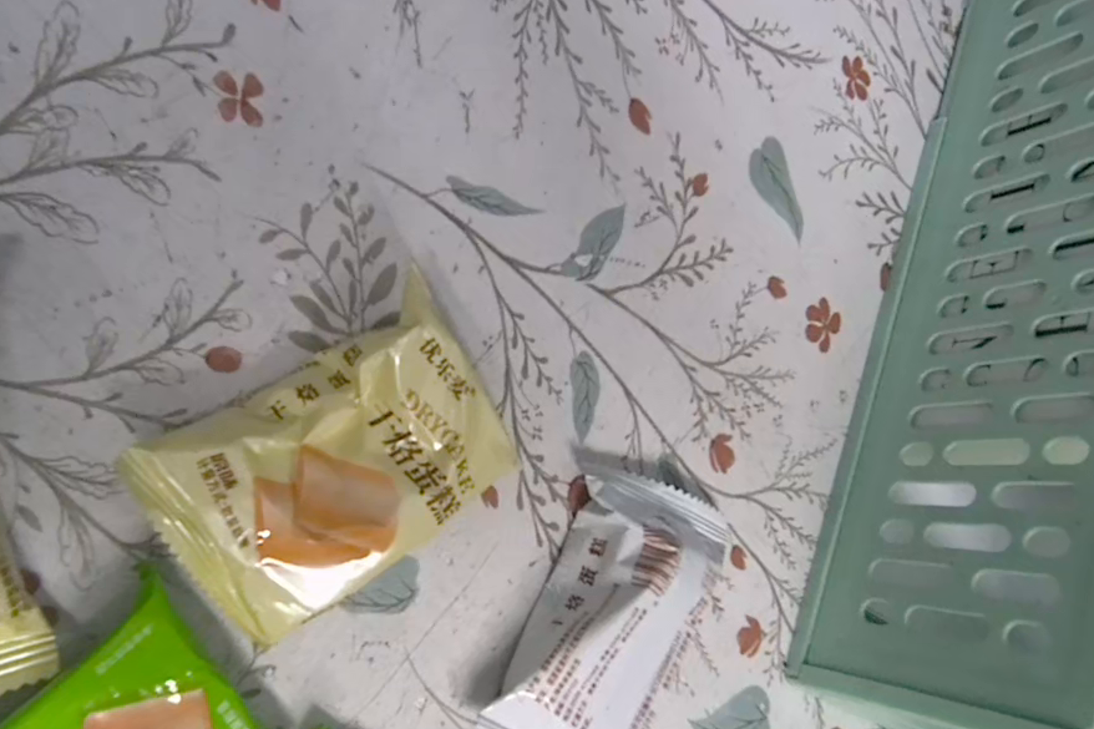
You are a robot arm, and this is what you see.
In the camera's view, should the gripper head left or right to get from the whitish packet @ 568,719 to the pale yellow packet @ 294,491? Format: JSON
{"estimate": "left"}
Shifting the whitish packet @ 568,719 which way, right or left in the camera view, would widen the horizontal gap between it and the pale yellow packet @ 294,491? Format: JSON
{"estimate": "right"}
